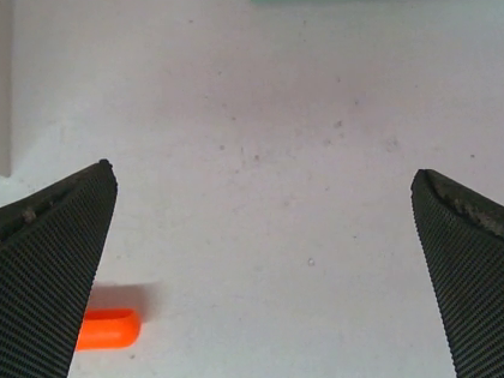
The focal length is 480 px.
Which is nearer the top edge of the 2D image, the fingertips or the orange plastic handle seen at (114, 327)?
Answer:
the fingertips
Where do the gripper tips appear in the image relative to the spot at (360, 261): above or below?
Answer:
above
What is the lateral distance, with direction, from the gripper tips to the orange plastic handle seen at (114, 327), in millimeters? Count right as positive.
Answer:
-87
